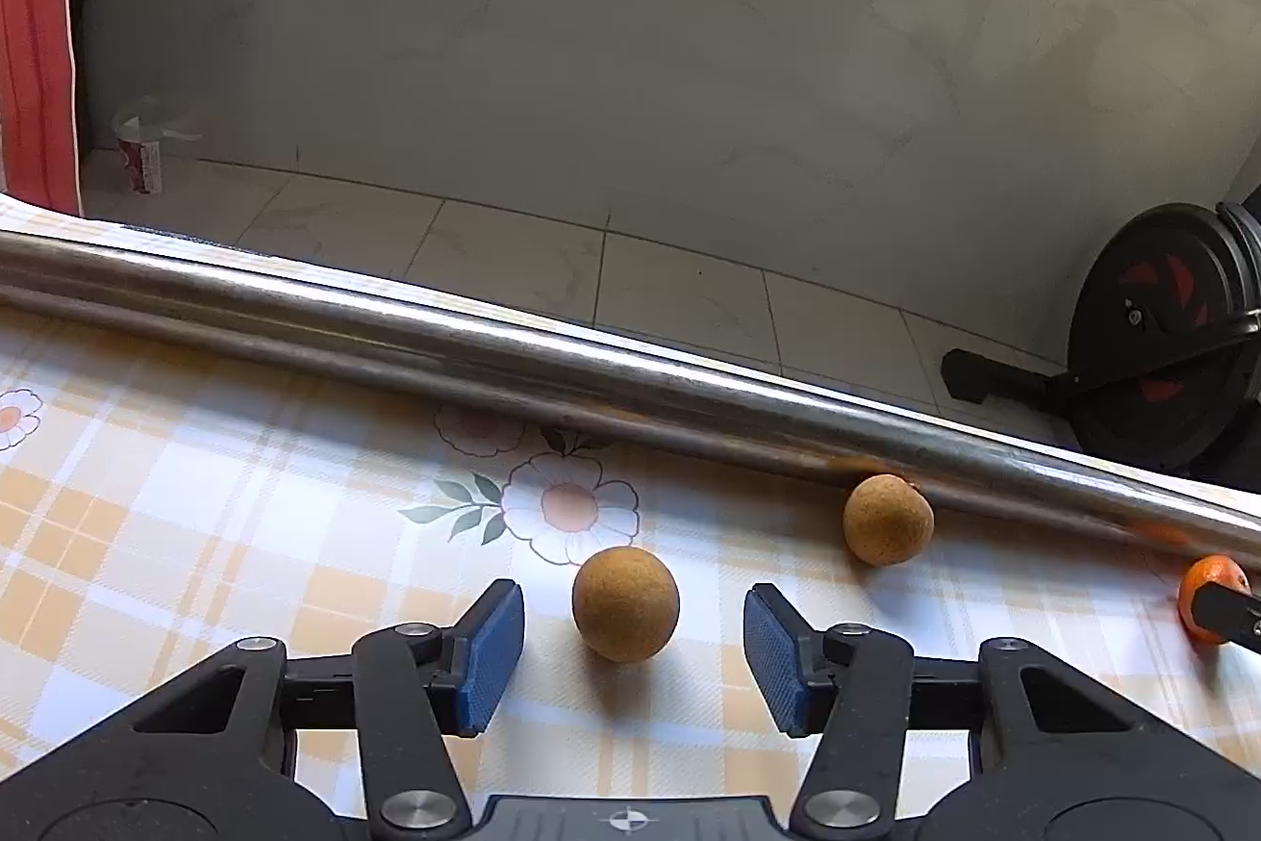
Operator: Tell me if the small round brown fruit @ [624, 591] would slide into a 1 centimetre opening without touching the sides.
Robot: Nope.
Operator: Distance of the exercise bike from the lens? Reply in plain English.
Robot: The z-distance from the camera to the exercise bike is 85.5 centimetres.
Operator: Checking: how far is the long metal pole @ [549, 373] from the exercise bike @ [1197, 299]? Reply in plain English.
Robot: The distance separating the long metal pole @ [549, 373] and the exercise bike @ [1197, 299] is roughly 113.3 centimetres.
